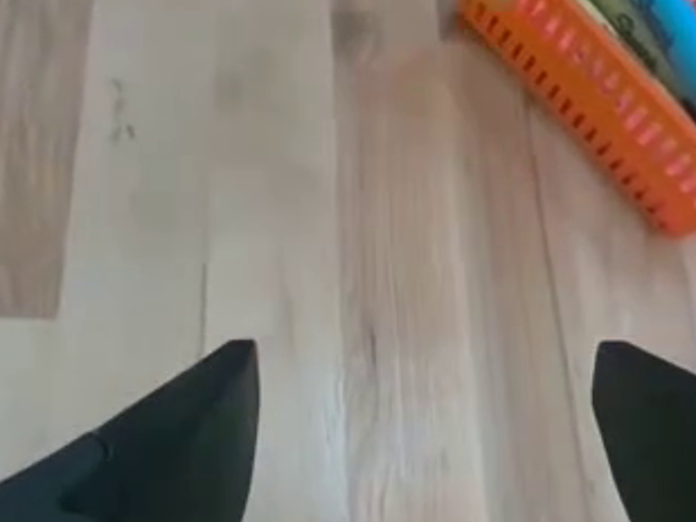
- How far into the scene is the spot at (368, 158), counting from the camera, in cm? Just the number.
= 26.0
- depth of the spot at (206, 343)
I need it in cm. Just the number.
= 22.7
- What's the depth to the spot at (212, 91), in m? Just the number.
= 0.258
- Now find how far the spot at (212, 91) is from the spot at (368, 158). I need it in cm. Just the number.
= 6.0
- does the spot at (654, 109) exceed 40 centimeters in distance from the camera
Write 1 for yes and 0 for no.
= 0
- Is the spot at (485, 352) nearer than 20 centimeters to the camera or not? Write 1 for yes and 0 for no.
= 0
